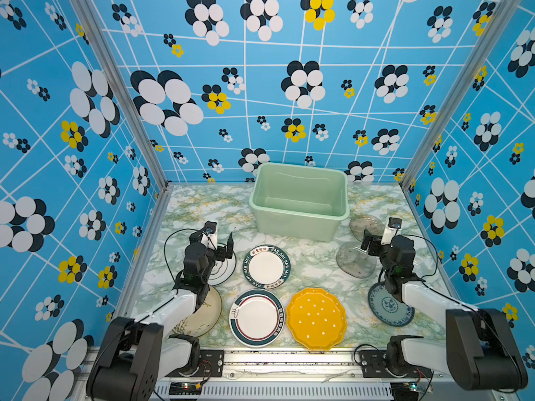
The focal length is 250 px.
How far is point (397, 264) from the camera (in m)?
0.691
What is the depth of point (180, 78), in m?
0.890
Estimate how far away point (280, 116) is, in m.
0.999
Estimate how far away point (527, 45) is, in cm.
67.4
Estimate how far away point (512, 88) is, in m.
0.721
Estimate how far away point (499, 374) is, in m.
0.409
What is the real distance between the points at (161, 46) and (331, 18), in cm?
53.8
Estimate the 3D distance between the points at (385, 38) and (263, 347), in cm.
104.5
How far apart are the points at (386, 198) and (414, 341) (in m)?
0.694
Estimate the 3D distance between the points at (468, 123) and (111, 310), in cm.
141.0
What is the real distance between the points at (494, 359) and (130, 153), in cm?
118.1
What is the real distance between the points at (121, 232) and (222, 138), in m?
0.544
